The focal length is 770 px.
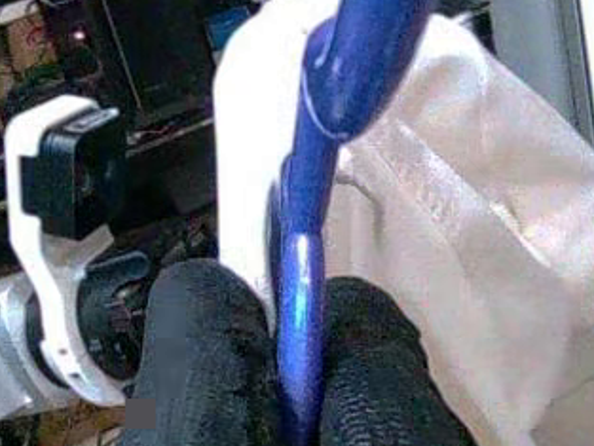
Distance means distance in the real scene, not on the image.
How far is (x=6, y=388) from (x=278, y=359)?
294mm

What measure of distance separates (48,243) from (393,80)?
0.271 m

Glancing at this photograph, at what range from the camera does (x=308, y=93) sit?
73 millimetres

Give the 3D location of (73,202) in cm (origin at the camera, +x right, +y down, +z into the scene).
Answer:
(-9.2, -0.9, 30.5)

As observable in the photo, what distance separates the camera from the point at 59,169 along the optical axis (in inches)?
11.88

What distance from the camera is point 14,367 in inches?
13.13

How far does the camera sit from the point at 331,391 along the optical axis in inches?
2.77

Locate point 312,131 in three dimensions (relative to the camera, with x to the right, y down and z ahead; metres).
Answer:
(0.001, -0.009, 0.076)

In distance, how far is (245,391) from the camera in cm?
6.8

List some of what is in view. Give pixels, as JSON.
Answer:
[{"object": "blue hanger", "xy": [340, 76]}]

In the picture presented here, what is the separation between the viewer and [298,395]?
2.86 inches

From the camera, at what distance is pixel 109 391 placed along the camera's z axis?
32.0 cm

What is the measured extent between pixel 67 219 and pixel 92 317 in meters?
0.043

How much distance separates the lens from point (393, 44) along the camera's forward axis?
0.066m

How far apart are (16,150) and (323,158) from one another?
260 mm
